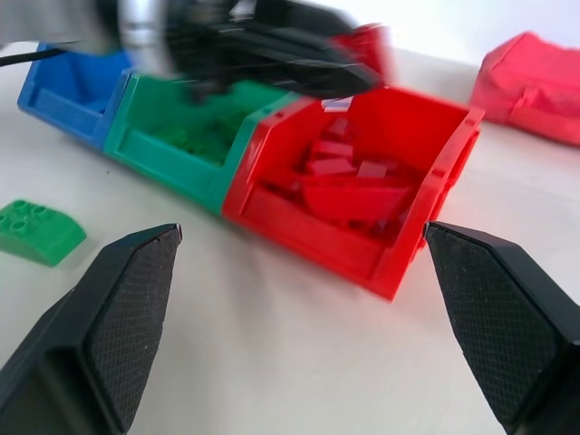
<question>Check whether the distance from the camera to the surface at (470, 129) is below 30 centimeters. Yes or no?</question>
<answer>Yes.</answer>
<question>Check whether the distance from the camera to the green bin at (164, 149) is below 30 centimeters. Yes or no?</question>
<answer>Yes.</answer>
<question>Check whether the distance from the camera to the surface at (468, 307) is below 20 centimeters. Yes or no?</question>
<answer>Yes.</answer>
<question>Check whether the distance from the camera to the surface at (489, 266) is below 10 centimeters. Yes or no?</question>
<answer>Yes.</answer>
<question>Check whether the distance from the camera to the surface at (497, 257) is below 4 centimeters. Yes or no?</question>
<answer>No.</answer>
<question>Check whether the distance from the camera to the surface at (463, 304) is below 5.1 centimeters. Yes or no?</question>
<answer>No.</answer>
